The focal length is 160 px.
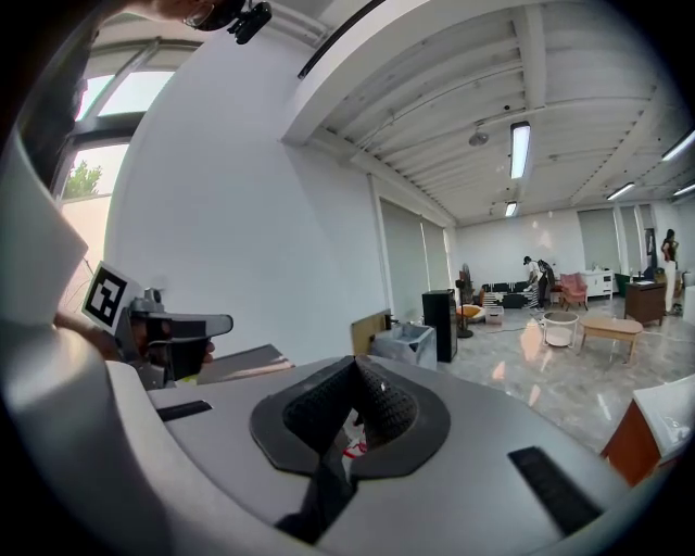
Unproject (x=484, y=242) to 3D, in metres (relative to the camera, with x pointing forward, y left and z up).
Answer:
(4.137, -3.922, 0.995)

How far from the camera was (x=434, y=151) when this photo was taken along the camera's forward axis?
5.636 ft

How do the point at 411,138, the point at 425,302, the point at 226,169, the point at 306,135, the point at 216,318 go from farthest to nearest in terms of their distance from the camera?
the point at 425,302, the point at 411,138, the point at 306,135, the point at 226,169, the point at 216,318

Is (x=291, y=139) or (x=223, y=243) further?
(x=291, y=139)

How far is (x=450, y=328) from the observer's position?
204.6 cm

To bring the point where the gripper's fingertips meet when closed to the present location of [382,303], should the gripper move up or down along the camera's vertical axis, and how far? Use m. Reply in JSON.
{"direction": "down", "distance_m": 0.277}

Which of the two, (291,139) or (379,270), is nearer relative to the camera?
(291,139)

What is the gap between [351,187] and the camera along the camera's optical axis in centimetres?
167.9

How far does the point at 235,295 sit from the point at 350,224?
3.965 feet

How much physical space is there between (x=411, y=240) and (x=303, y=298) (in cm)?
236.1

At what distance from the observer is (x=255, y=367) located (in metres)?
0.52

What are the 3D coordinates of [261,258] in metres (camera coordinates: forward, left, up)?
(1.003, 0.627, 0.111)

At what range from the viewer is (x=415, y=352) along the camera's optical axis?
126.8cm

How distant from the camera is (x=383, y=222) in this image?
2321 mm

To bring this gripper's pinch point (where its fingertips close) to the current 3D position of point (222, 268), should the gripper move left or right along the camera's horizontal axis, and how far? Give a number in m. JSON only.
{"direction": "left", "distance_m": 0.793}

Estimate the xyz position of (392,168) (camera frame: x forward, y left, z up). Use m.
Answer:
(2.126, -0.552, 1.571)

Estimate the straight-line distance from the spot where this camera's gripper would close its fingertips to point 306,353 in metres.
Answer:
1.26

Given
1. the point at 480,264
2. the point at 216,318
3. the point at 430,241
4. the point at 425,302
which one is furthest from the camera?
the point at 480,264

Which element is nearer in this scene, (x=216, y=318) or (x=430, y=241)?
(x=216, y=318)

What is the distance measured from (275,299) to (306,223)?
647mm

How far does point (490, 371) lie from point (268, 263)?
9.080 feet

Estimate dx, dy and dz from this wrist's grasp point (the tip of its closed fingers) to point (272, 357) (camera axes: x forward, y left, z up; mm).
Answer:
(486, 336, -288)

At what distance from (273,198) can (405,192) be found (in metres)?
2.20

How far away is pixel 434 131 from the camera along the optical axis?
136.8 cm

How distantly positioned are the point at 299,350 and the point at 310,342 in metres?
0.10

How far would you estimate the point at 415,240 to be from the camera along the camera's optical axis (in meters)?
3.04

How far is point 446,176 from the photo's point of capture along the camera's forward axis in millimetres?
2331
